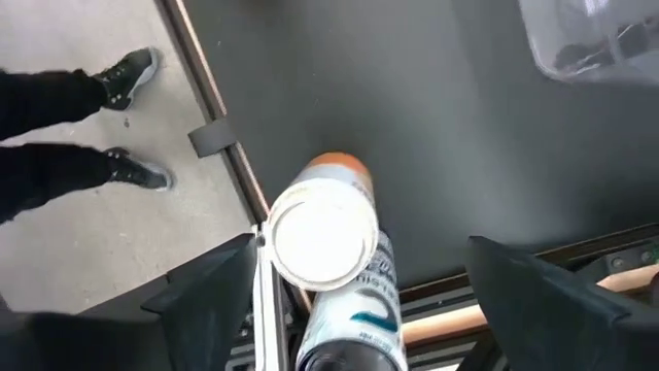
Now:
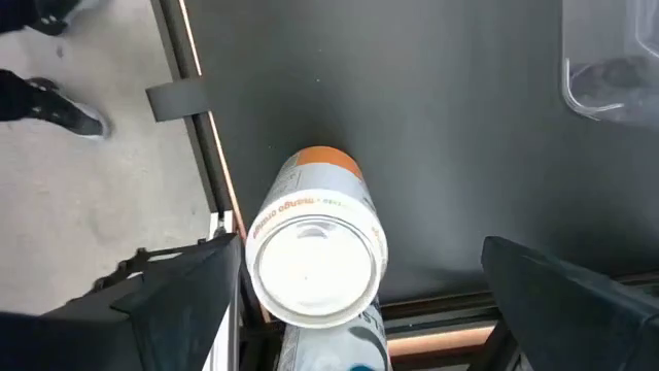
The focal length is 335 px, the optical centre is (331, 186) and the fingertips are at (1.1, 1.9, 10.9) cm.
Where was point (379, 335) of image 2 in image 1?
[386, 295]
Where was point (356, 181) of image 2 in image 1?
[352, 172]
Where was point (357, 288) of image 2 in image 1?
[354, 257]
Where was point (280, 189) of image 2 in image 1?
[289, 187]
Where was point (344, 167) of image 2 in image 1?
[345, 165]
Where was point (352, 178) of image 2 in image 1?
[347, 170]
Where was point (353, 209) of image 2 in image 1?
[342, 191]
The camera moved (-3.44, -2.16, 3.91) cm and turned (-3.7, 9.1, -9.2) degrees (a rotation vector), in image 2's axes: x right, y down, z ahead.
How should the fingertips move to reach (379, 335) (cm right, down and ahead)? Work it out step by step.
In image 1: (386, 295)
Lens distortion: small
With the camera's turn undone = (386, 295) rotated by (3.7, -9.1, 9.2) degrees = (316, 274)
Parallax in x = 316 - 379 = -63 px
Pixels from centre = 316 - 331 = -15 px
Depth = (focal length × move right - pixels from centre × move ahead) / parallax = (335 × (-3.44) - (-15) × 3.91) / (-63) = (-1152.4 - (-58.65)) / (-63) = -1093.75 / (-63) = 17.4 cm
Right of the camera = (x - centre x) × depth / focal length = (379 - 331) × 17.4 / 335 = 2.5 cm
Down from the camera = (y - centre y) × depth / focal length = (335 - 186) × 17.4 / 335 = 7.7 cm
From the fingertips = (right, down, depth) - fingertips = (2.5, 7.7, 17.4) - (1.1, 1.9, 10.9) = (1.4, 5.8, 6.5) cm
Would closing now pinch that exact spot? no
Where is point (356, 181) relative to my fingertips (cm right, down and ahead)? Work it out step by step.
In image 1: (352, 172)
Lens distortion: small
With the camera's turn undone = (352, 172) rotated by (3.7, -9.1, 9.2) degrees = (303, 150)
Parallax in x = 303 - 356 = -53 px
Pixels from centre = 303 - 331 = -28 px
Depth = (focal length × move right - pixels from centre × move ahead) / parallax = (335 × (-3.44) - (-28) × 3.91) / (-53) = (-1152.4 - (-109.48)) / (-53) = -1042.92 / (-53) = 19.7 cm
Right of the camera = (x - centre x) × depth / focal length = (356 - 331) × 19.7 / 335 = 1.5 cm
Down from the camera = (y - centre y) × depth / focal length = (181 - 186) × 19.7 / 335 = -0.3 cm
From the fingertips = (right, down, depth) - fingertips = (1.5, -0.3, 19.7) - (1.1, 1.9, 10.9) = (0.4, -2.2, 8.8) cm
Would closing now pinch that exact spot? no
